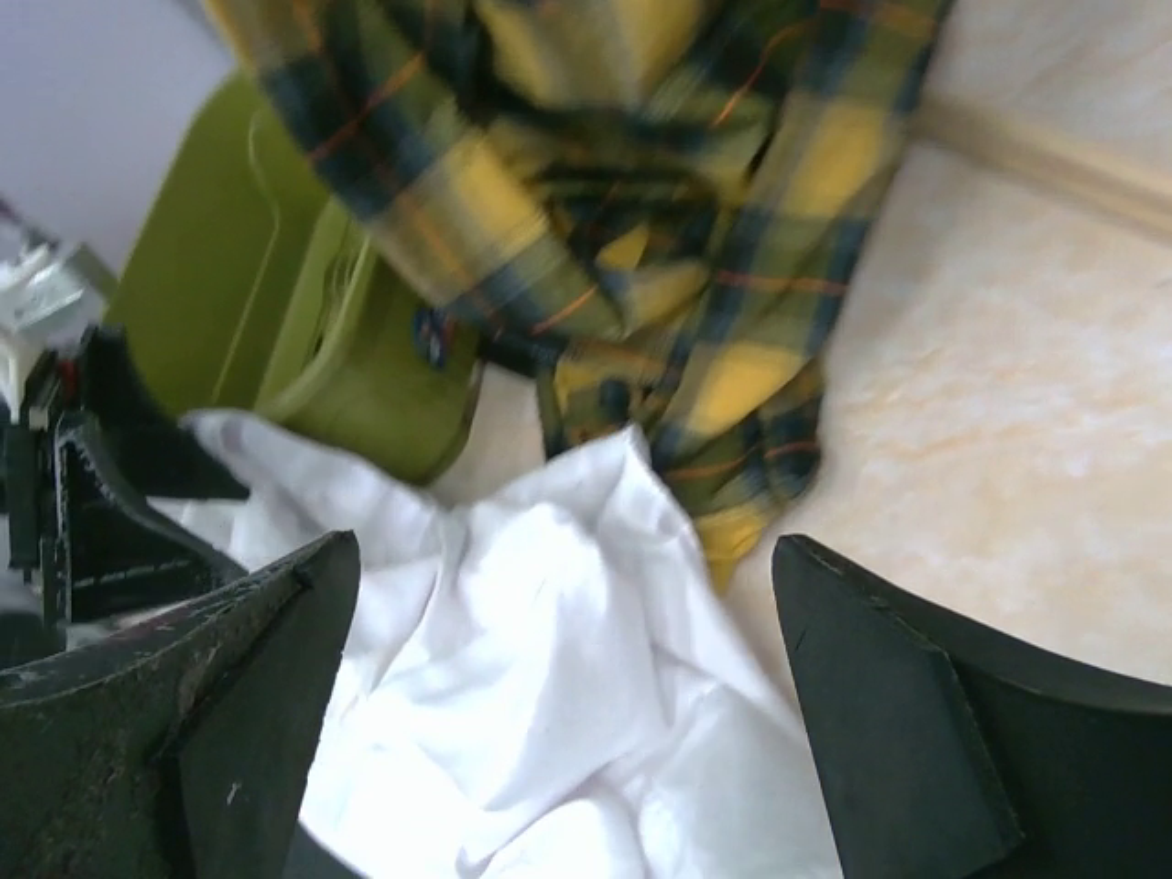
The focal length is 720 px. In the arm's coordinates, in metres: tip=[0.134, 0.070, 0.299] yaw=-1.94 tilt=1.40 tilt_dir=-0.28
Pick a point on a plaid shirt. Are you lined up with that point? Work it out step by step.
Plaid shirt: pixel (636, 187)
Where the gripper would land if lowered vertically: (806, 727)
Gap right in the image ≈ -0.033 m
Gap up in the image ≈ 0.280 m
Image right, in the arm's axes = (cos(yaw), sin(yaw)) = (cos(-1.94), sin(-1.94)) = (-0.361, -0.933)
Image up, in the arm's axes = (-sin(yaw), cos(yaw)) = (0.933, -0.361)
Move = gap right × image right + gap up × image up = -0.033 × (-0.361, -0.933) + 0.280 × (0.933, -0.361) = (0.273, -0.070) m
New position = tip + move = (0.134, 0.070) + (0.273, -0.070) = (0.407, 0.000) m
Distance to move = √(0.273² + (-0.070)²) = 0.282 m
Lined up (within 0.02 m)? 0.282 ≥ 0.02, so no
